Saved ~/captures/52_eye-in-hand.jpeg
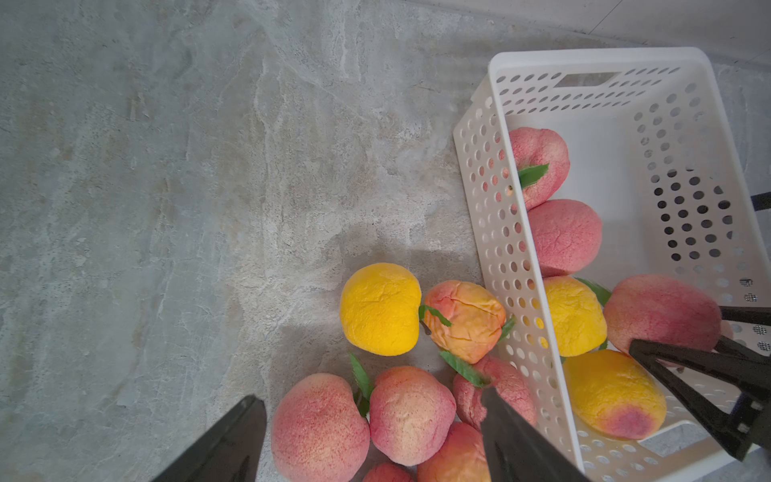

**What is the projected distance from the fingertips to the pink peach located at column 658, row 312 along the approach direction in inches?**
About 4.7 inches

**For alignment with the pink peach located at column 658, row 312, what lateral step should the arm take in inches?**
9.4 inches right

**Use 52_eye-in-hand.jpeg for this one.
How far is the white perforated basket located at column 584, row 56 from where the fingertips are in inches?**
About 11.9 inches

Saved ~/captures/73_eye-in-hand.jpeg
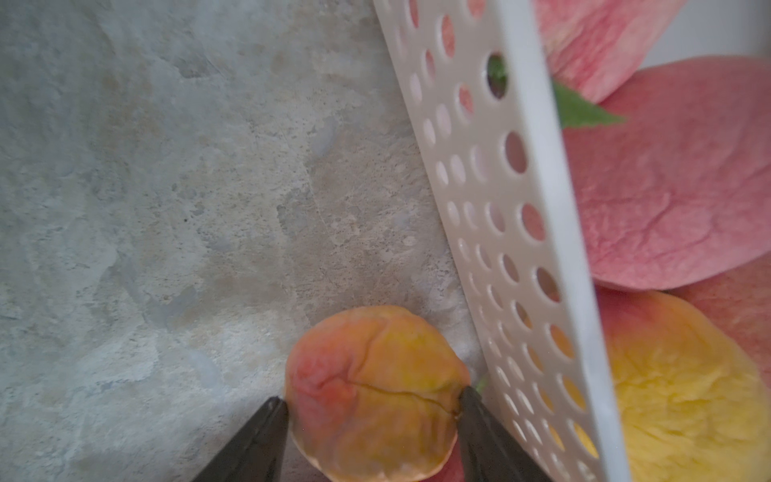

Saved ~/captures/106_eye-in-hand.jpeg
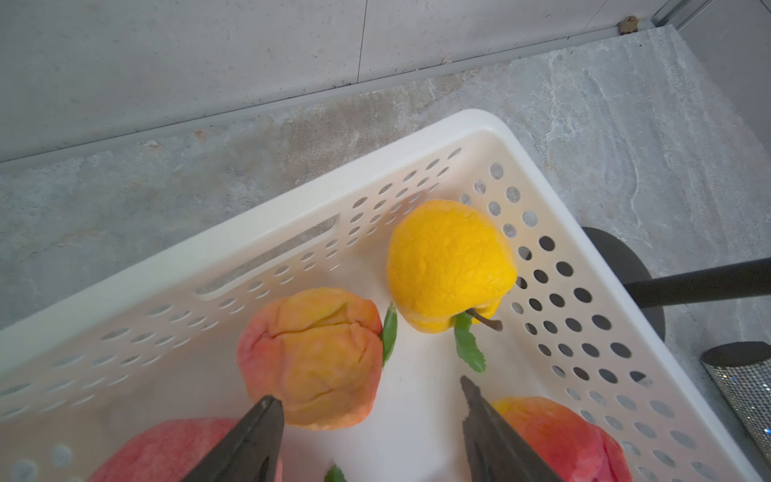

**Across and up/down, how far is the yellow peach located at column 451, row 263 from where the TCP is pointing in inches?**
1.3 inches right, then 1.2 inches up

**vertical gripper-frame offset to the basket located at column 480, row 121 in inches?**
3.2 inches up

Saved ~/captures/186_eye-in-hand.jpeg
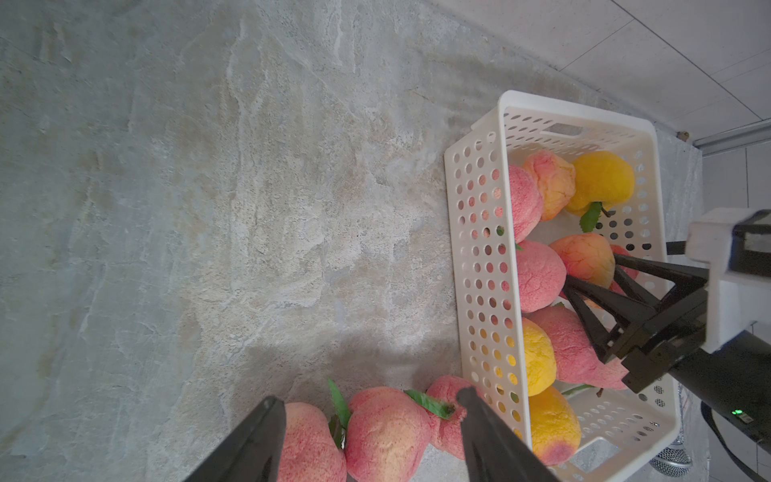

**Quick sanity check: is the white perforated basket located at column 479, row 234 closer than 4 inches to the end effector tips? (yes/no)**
No

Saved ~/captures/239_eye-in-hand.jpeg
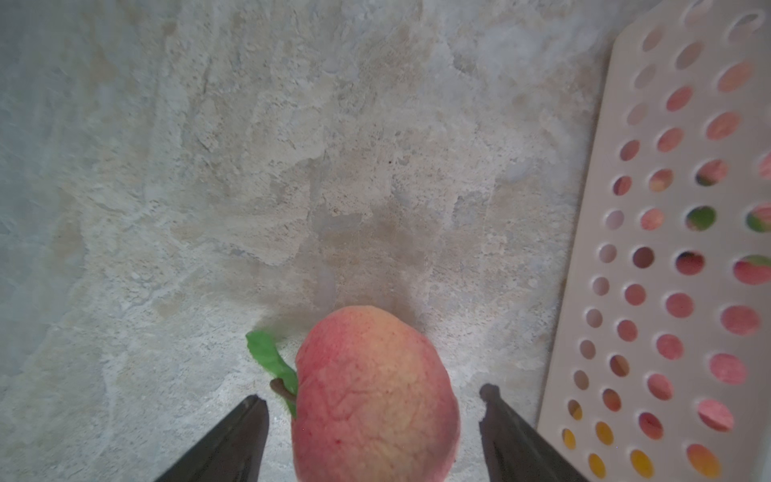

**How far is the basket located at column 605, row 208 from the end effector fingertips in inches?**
About 5.2 inches

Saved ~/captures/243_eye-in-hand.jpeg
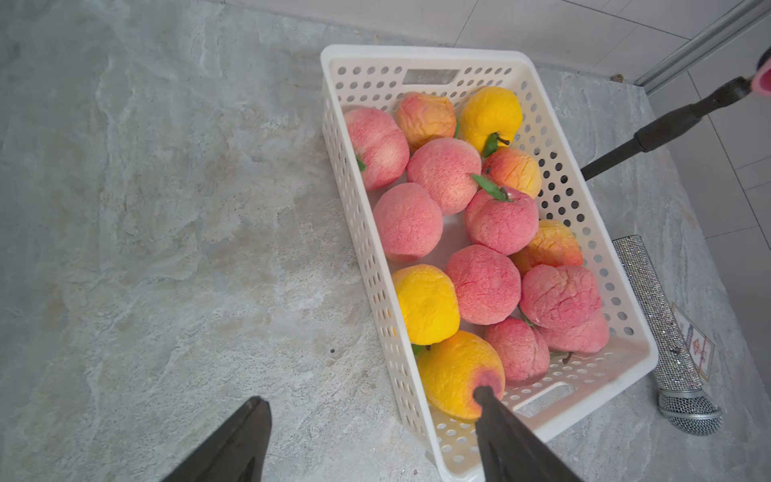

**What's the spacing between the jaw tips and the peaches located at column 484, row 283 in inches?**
About 6.8 inches

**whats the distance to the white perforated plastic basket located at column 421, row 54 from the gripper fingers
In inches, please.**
About 11.3 inches

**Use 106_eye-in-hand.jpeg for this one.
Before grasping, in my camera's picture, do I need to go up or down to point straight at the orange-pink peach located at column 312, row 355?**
Up

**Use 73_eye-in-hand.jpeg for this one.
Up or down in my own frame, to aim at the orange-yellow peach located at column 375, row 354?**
Up

